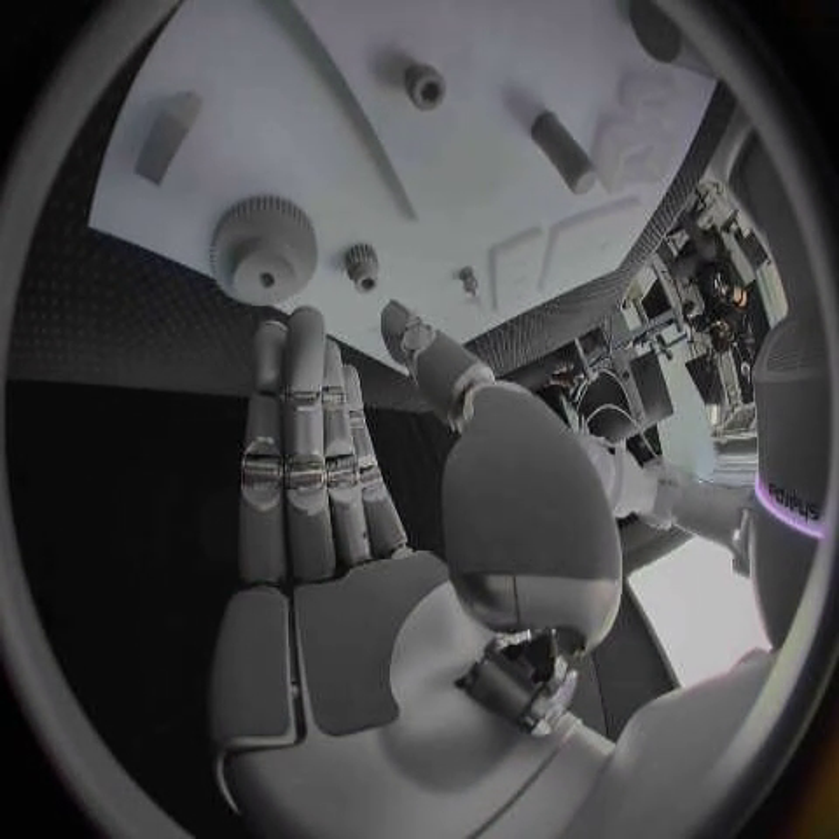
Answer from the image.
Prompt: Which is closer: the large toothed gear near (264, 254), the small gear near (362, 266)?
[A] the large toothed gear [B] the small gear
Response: [A] the large toothed gear

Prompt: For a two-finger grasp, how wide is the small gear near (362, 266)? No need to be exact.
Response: 2 cm.

